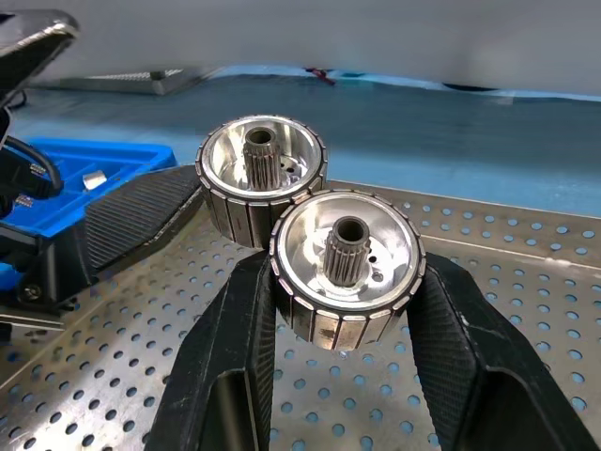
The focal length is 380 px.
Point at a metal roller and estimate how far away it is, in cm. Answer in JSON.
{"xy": [346, 268], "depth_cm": 8.1}
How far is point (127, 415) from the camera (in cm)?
20.8
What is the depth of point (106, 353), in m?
0.242
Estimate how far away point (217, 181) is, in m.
0.095
